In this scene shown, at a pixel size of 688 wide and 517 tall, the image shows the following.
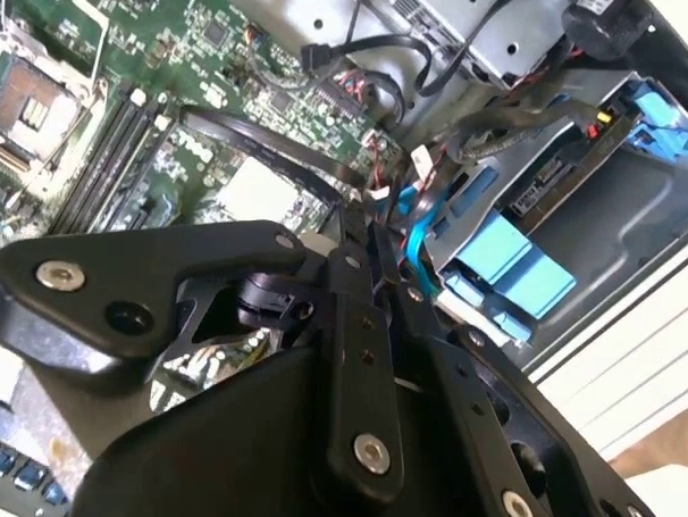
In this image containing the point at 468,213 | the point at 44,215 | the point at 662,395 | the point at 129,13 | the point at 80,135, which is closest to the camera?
the point at 468,213

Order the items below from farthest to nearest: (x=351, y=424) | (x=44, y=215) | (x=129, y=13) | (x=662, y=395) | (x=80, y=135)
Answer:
(x=662, y=395) → (x=44, y=215) → (x=80, y=135) → (x=129, y=13) → (x=351, y=424)

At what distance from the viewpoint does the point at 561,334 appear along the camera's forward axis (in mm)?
213

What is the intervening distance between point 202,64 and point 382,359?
27.5 centimetres

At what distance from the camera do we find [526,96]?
0.741 feet

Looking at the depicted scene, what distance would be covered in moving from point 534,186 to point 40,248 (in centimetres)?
18.0

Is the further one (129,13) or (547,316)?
(129,13)

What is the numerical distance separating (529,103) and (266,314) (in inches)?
7.18

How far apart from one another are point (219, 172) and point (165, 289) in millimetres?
261

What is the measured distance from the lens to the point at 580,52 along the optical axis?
0.21 m

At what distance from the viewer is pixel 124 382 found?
0.07 m

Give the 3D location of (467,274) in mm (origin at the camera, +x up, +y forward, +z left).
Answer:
(-7, 207, -57)

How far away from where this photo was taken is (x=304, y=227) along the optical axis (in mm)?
339

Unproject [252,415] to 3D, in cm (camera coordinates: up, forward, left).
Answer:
(-2.4, 6.9, 1.4)

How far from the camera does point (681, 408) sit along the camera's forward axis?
1.434 ft

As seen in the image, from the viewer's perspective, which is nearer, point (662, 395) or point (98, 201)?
point (98, 201)

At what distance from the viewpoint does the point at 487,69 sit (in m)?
0.23

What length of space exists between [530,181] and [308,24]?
18.9 centimetres

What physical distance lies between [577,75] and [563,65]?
19 millimetres

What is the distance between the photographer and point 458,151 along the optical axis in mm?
184

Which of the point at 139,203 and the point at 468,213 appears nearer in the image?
the point at 468,213

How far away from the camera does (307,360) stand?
8.5 centimetres

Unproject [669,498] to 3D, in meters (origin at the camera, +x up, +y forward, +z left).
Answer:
(-0.284, 0.532, -0.386)
